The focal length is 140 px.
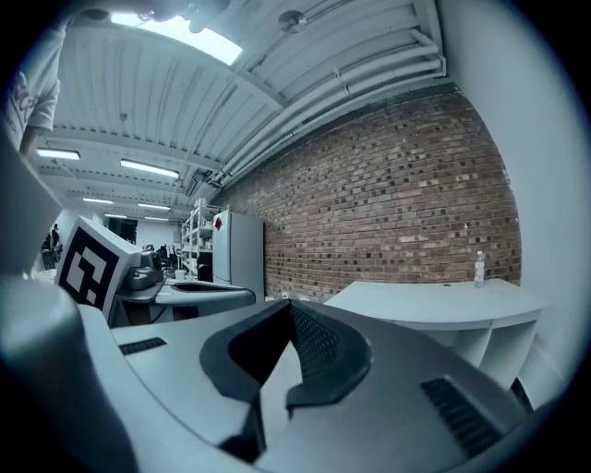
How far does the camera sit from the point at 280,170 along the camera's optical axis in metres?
1.902

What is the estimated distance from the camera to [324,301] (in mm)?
1313

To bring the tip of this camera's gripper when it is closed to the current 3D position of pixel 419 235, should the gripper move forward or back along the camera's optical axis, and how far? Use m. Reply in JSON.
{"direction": "forward", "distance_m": 0.730}

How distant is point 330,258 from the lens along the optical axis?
4.342 feet

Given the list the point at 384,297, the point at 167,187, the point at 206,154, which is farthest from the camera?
the point at 167,187

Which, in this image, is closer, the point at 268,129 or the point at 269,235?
the point at 268,129

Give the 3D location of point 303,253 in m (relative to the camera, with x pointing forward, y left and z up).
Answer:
(1.539, -0.116, -0.253)

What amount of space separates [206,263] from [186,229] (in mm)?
2165

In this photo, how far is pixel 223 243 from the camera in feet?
5.138

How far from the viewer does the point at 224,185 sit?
311.6 cm

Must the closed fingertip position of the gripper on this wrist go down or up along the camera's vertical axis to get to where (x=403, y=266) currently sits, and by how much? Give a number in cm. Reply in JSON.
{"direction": "down", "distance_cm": 22.3}

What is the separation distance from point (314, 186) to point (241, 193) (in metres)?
1.669

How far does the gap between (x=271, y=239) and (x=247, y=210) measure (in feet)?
2.843

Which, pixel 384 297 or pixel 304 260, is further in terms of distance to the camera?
pixel 304 260

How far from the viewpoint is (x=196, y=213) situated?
2594mm

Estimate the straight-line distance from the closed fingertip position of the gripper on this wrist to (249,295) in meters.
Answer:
0.061

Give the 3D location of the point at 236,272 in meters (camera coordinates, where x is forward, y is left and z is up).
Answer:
(1.567, 0.670, -0.493)

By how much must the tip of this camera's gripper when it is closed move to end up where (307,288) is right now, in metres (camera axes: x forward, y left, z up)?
(1.361, -0.162, -0.585)

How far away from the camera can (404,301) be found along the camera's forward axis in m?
0.592

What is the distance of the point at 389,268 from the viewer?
0.968 metres

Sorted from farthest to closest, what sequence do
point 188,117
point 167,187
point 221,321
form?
point 167,187 > point 188,117 > point 221,321

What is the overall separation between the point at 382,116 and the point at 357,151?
0.476 metres

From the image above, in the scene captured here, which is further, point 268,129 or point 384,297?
point 268,129

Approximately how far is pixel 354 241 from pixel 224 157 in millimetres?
2802

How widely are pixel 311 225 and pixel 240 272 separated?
1.014 metres

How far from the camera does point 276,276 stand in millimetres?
1788

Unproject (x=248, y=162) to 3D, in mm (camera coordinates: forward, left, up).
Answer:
(2127, 731, 1143)
